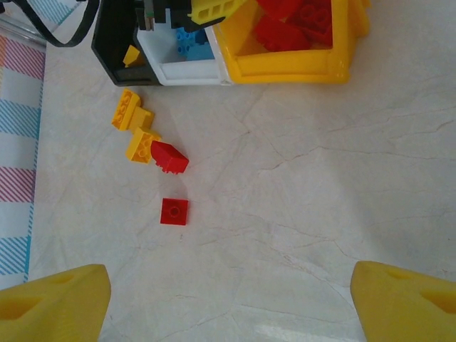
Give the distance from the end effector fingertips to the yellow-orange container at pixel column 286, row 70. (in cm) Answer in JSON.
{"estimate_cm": 21.4}
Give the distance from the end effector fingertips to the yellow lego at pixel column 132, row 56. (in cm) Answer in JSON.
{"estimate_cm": 41.3}
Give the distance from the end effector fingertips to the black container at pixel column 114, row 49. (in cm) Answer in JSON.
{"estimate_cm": 43.7}
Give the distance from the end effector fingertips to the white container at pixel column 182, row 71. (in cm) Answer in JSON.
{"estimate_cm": 29.4}
